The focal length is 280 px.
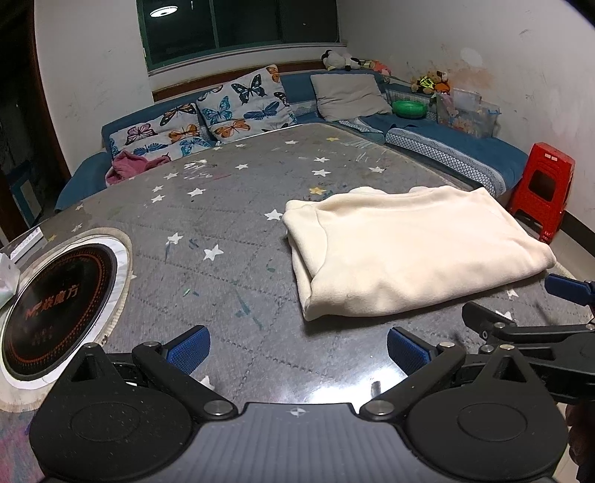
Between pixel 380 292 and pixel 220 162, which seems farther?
pixel 220 162

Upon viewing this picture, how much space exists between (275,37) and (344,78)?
3.479ft

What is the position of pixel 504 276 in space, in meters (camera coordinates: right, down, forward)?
(0.187, 0.014, 0.203)

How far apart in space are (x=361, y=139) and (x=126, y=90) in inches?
70.81

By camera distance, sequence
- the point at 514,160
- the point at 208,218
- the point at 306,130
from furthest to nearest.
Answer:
the point at 514,160
the point at 306,130
the point at 208,218

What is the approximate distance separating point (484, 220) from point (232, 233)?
0.288 meters

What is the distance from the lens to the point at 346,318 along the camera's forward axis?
0.697 feet

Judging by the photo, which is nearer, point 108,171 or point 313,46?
point 108,171

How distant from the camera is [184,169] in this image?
48.8cm

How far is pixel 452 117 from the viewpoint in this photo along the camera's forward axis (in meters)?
1.523

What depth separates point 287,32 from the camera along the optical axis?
2.114 m

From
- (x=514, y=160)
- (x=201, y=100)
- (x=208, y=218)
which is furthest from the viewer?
(x=201, y=100)

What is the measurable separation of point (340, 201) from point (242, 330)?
0.534 ft

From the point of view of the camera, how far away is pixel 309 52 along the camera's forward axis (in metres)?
2.174

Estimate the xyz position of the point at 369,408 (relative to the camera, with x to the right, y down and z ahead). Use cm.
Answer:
(1.8, 3.8, 6.3)

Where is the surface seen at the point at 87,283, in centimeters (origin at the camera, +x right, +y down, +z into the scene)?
(-26.6, 2.8, 27.4)

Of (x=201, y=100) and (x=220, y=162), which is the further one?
(x=201, y=100)

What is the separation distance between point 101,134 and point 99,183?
695mm

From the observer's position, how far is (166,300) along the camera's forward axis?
241 mm

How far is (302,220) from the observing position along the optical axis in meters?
0.267

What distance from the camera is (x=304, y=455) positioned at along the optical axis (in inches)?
1.95

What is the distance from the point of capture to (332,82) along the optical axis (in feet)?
5.917

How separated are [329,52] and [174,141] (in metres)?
1.497
